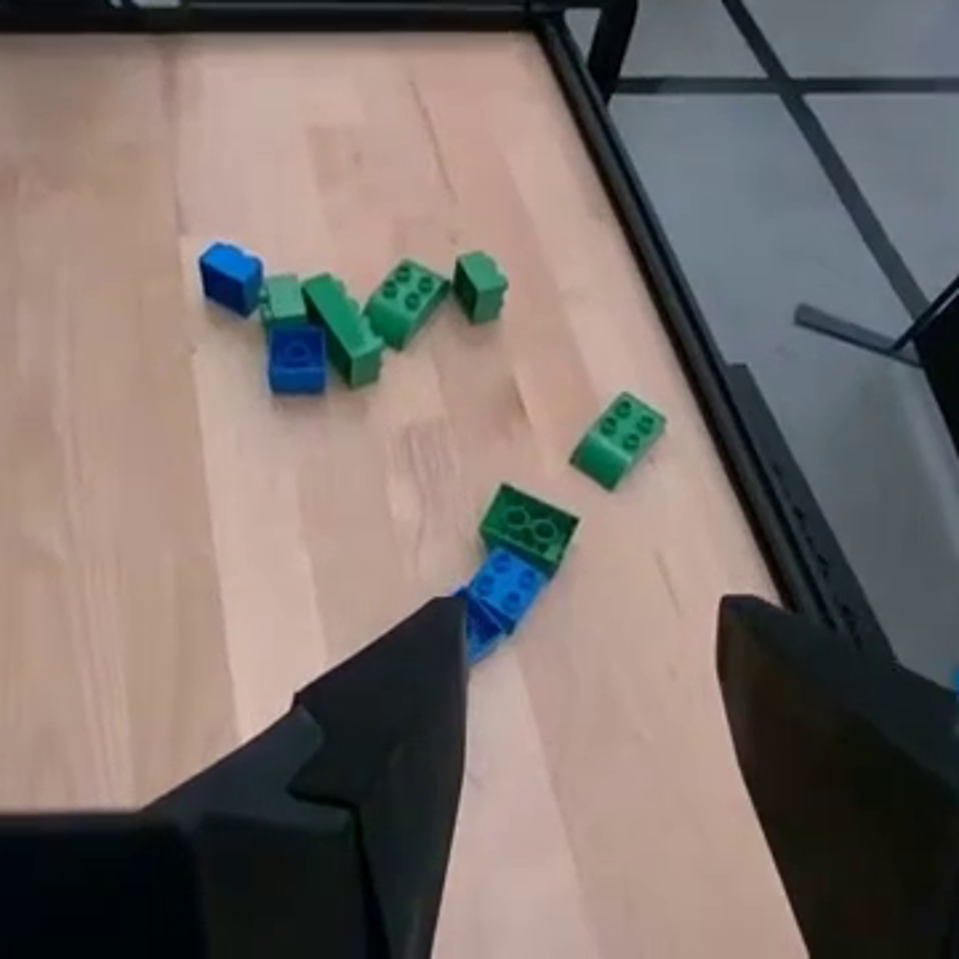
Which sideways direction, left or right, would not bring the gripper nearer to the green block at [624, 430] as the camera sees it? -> Left.
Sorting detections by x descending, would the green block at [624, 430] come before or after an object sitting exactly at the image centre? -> Before.
